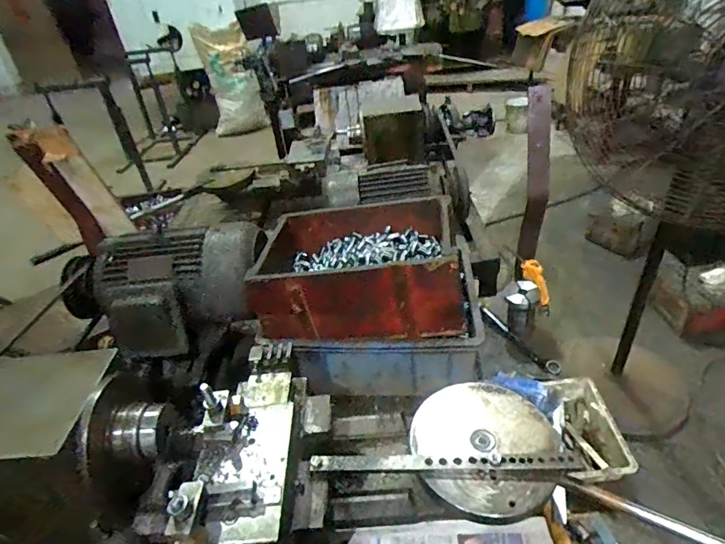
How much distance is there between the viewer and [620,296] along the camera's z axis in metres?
2.322

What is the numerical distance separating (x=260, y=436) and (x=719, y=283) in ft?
6.335

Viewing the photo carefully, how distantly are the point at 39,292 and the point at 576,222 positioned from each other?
8.256ft

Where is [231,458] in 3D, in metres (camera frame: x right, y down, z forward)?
(-0.160, 0.228, 0.553)

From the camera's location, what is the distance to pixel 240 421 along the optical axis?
23.09 inches

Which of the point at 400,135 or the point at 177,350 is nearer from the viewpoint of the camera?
the point at 177,350

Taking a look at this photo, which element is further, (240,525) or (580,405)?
(580,405)

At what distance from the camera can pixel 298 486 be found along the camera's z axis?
57.5 cm

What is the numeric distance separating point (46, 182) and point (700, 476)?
1940mm

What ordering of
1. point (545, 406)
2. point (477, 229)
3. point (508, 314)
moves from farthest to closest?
1. point (477, 229)
2. point (508, 314)
3. point (545, 406)

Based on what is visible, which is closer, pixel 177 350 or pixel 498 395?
pixel 498 395

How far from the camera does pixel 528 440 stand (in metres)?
0.601

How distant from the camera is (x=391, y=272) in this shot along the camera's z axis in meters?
0.709

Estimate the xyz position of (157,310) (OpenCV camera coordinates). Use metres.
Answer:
(-0.353, 0.066, 0.777)

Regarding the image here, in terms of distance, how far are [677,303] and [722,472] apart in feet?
2.164

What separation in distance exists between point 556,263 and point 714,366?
0.961m

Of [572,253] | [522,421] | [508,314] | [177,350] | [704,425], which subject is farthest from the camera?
[572,253]

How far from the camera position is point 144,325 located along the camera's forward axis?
78.6cm

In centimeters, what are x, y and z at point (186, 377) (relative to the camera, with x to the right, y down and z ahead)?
(-33.3, 19.9, 85.5)

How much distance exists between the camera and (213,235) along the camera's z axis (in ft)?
2.802

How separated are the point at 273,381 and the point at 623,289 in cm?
217.7

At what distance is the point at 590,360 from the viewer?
1.687m

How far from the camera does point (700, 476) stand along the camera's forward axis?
1.348 m
